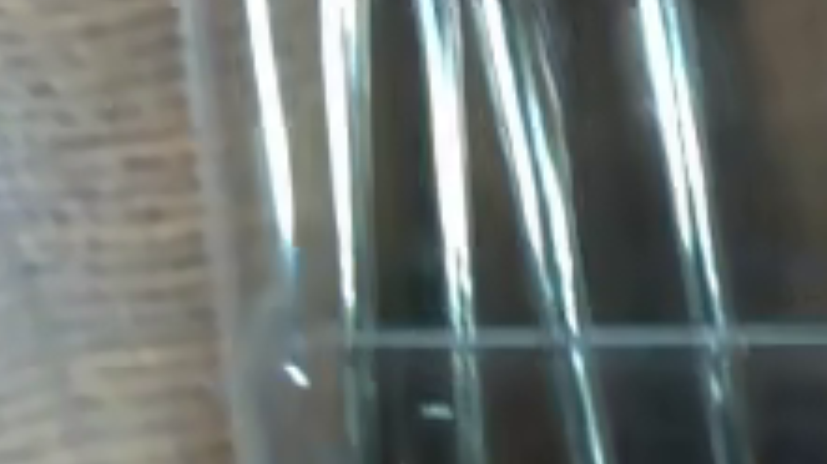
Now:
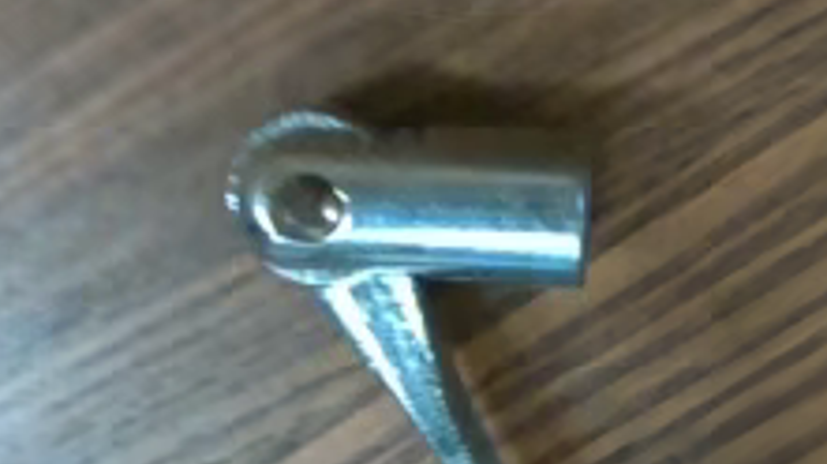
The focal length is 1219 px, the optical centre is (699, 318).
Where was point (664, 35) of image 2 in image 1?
out of view
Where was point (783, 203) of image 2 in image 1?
out of view
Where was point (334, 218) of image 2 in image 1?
out of view
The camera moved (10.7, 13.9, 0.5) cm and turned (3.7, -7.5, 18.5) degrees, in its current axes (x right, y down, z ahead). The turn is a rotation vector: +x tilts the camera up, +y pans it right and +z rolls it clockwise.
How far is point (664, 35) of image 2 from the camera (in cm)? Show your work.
Same point in image 1: out of view, so can't triangulate
Depth by eye ≈ 12.7 cm
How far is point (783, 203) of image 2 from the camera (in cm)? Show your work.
Same point in image 1: out of view, so can't triangulate
Depth by eye ≈ 13.2 cm
